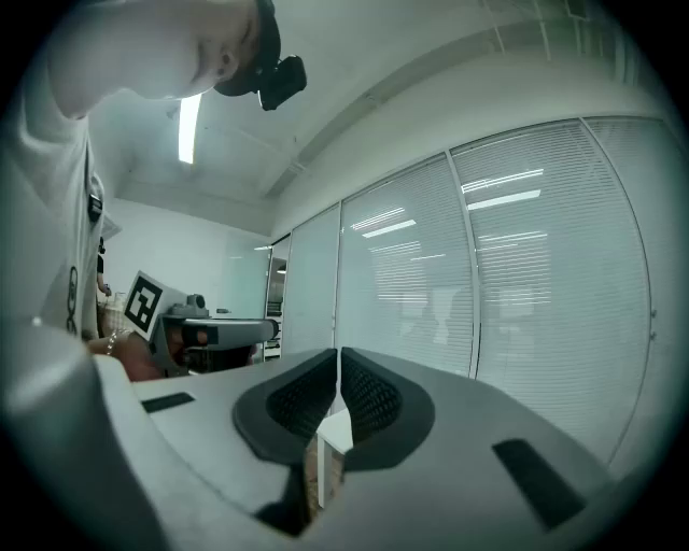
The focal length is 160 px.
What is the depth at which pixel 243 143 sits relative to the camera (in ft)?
5.296

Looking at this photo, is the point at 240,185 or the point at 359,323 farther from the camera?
the point at 240,185

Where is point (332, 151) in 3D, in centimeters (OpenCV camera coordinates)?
(-15.5, -143.7, 165.2)

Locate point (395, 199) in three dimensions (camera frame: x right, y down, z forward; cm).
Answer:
(34.1, -50.0, 102.4)

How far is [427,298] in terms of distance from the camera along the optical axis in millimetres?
818

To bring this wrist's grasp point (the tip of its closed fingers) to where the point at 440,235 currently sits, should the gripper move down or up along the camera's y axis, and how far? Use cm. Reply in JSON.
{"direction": "up", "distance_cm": 26.0}

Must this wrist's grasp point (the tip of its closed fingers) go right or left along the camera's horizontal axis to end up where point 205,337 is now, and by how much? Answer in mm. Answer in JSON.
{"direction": "left", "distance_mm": 142}

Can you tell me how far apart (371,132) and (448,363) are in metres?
1.865

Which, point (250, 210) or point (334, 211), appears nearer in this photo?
point (334, 211)

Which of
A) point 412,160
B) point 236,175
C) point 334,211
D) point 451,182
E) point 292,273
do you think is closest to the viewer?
point 451,182

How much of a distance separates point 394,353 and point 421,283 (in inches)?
17.58

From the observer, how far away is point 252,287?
7.869 feet

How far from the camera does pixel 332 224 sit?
144.3 centimetres

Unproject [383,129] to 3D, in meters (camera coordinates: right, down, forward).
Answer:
(0.335, -1.253, 1.128)

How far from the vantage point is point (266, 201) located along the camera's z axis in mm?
2620

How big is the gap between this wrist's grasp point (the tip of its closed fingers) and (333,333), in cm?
121.6

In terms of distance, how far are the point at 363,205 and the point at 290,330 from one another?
148.6 cm

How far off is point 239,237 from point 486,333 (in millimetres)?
3014

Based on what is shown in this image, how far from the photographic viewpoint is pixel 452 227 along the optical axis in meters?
0.756

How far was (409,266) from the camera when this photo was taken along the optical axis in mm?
913

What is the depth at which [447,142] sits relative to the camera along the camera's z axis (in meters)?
0.743

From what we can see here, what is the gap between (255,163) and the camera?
1.963 m

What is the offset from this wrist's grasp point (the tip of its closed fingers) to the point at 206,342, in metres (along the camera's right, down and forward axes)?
(-0.142, 0.022, 0.028)

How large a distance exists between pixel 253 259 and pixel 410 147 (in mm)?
2541

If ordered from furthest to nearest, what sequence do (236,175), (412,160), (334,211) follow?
(236,175) > (334,211) > (412,160)

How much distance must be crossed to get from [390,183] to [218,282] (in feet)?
8.435

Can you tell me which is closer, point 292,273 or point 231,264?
point 292,273
